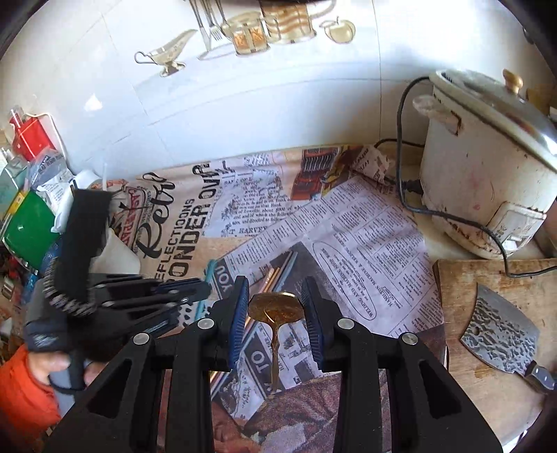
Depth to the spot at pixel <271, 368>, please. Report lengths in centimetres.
21.2
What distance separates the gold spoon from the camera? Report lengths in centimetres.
11.2
